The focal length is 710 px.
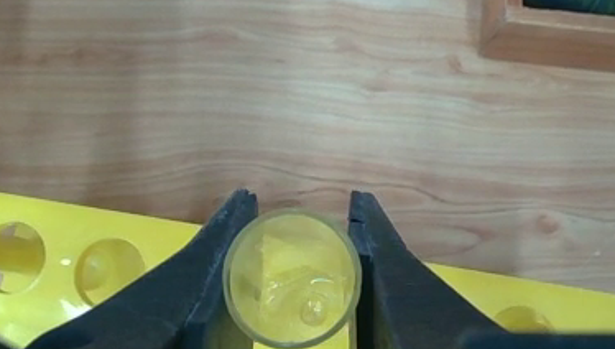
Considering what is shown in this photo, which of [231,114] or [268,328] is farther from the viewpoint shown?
[231,114]

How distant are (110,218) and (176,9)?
0.465 ft

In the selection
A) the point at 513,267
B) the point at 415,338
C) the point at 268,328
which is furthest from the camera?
the point at 513,267

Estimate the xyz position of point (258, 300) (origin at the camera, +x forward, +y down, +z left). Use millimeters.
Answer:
(103, 18, 7)

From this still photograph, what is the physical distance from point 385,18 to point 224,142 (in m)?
0.096

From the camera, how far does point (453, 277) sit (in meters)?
0.221

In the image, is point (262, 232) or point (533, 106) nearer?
point (262, 232)

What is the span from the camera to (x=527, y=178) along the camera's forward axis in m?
0.316

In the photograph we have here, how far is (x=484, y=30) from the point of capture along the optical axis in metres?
0.316

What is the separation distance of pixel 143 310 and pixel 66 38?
27.4 centimetres

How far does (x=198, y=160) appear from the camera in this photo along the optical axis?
321 millimetres

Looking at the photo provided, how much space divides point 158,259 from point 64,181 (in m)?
0.118

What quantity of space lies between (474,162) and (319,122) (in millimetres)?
72

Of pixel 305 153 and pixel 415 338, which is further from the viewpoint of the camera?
pixel 305 153

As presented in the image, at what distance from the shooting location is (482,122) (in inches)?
12.63

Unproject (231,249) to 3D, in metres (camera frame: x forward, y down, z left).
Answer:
(0.107, 0.011, 0.011)

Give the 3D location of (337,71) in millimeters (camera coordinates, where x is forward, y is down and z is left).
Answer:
(327, -48, -14)

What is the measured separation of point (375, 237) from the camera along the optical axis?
0.379 ft

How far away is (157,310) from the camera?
8.7cm

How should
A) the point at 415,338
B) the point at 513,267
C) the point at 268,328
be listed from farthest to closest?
1. the point at 513,267
2. the point at 268,328
3. the point at 415,338

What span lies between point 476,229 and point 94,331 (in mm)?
253

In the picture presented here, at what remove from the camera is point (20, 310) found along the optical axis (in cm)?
22.1

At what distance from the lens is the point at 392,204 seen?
1.034 feet
